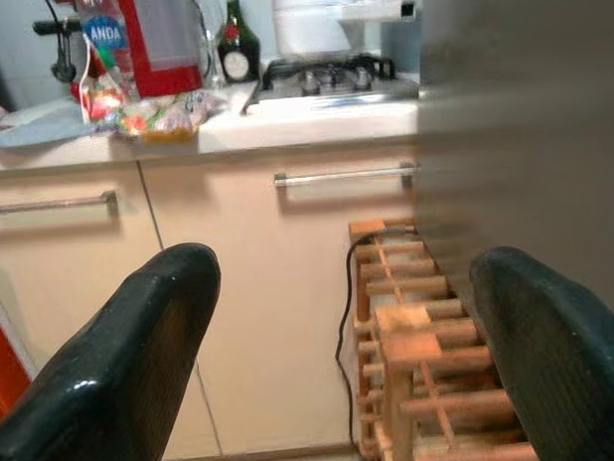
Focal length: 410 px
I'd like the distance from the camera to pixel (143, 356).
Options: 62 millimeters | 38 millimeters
62 millimeters
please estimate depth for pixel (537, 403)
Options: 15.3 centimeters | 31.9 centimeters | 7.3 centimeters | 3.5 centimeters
7.3 centimeters
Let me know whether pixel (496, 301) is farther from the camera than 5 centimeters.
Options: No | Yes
Yes
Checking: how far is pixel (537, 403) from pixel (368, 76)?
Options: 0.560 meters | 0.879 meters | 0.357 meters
0.560 meters
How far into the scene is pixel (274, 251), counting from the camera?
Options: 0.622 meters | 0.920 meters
0.622 meters
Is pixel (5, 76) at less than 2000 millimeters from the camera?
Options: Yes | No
Yes
